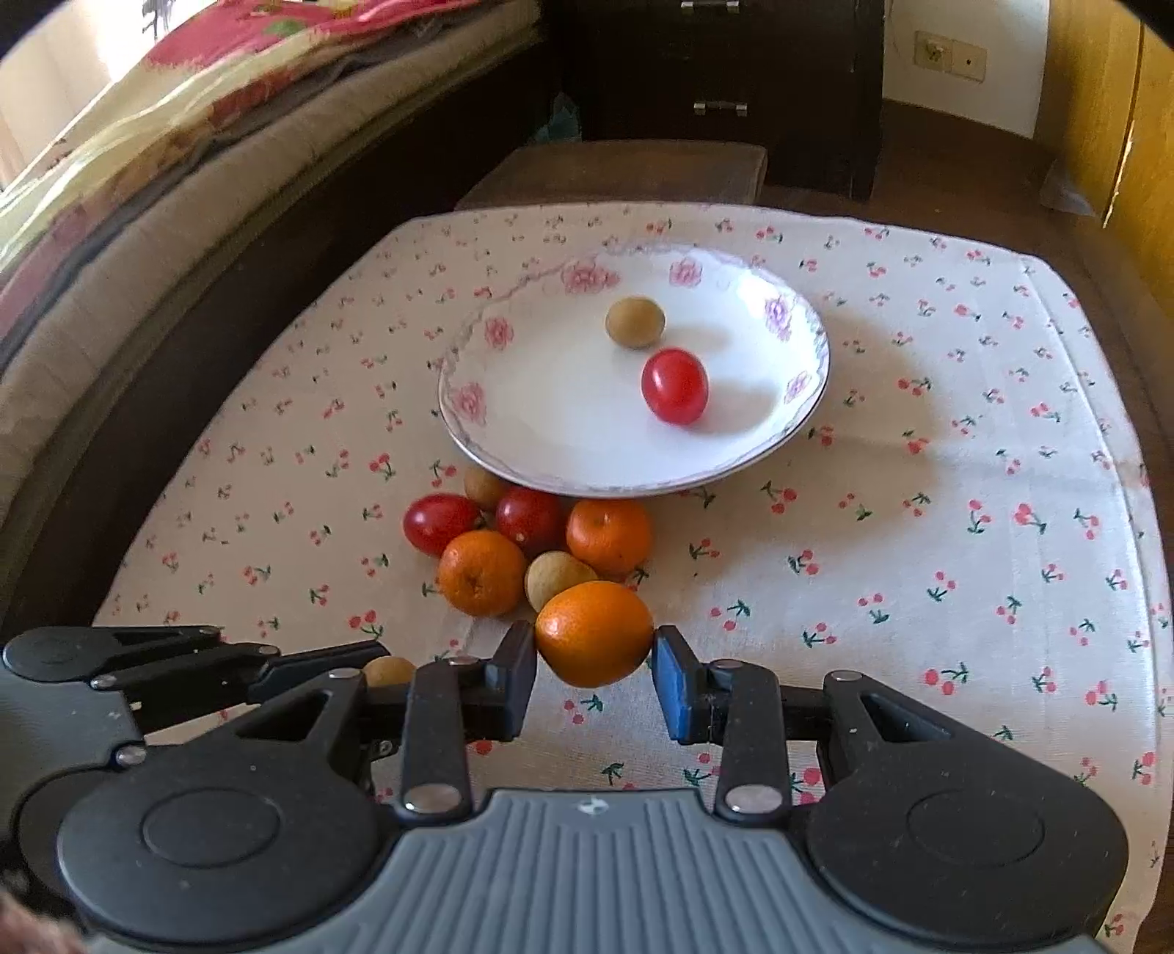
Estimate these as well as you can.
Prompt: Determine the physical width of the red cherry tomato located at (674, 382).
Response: 3.0 cm

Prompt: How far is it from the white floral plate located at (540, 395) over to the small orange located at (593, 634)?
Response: 16.6 cm

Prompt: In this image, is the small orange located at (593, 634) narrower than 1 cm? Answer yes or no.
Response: no

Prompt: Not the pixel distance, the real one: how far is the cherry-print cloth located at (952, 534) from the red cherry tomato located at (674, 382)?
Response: 13.9 cm

